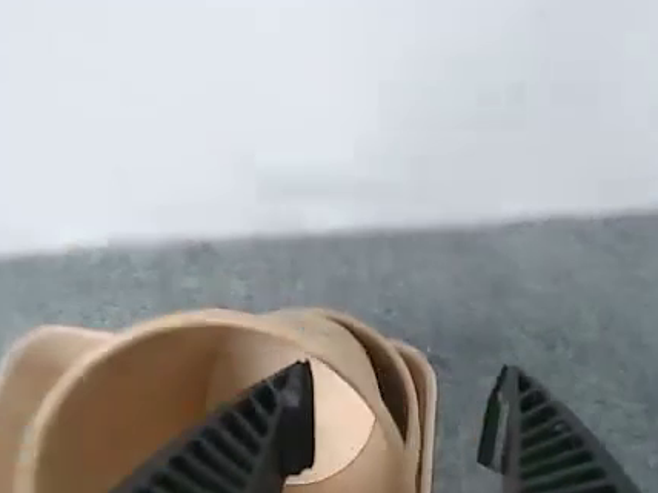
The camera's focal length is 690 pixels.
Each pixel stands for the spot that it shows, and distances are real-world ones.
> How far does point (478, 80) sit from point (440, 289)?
Somewhere around 138 mm.
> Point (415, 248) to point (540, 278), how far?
Looks like 82 mm.
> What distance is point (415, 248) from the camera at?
Estimated at 450 mm.
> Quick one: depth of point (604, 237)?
I'd estimate 429 mm.
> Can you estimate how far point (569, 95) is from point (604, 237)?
Best guess: 121 mm.
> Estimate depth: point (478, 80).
It's about 342 mm away.
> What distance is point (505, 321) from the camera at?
It's about 406 mm away.
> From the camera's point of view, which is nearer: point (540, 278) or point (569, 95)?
Point (569, 95) is nearer.
